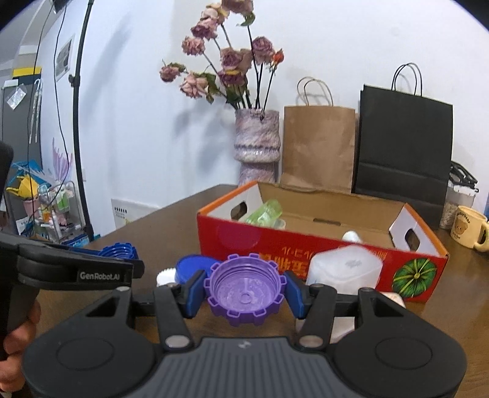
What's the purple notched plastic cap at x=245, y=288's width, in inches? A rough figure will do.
2 inches
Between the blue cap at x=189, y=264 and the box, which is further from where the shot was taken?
The box
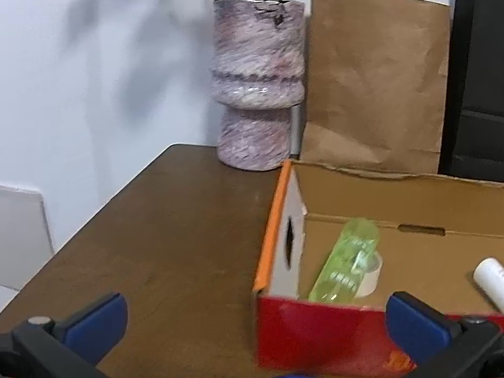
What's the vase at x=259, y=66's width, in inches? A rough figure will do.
5 inches
